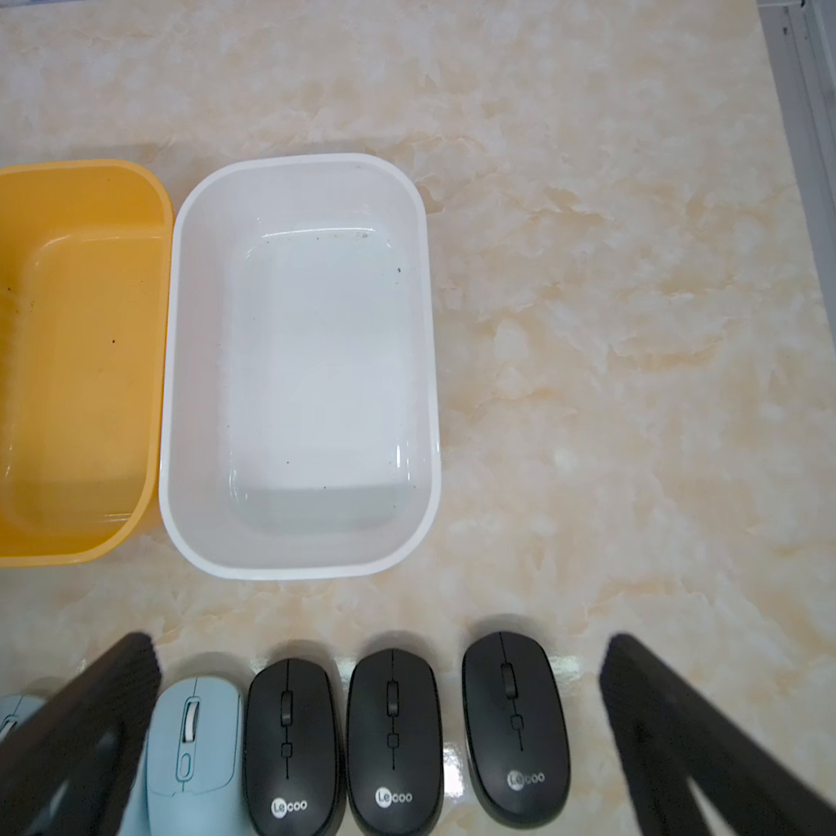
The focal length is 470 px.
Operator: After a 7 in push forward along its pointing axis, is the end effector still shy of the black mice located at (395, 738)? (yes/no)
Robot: no
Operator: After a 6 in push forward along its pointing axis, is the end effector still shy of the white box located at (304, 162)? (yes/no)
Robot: yes
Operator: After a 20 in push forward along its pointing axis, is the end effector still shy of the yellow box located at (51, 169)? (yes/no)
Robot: no
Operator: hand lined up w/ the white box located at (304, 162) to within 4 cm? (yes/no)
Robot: no
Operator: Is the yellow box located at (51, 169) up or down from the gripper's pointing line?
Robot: up
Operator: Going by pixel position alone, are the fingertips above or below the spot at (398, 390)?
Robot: below
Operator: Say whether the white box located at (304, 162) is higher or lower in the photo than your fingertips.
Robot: higher
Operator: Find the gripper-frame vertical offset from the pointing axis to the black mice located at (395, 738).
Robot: 7.7 in down
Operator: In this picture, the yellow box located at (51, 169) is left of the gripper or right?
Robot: left
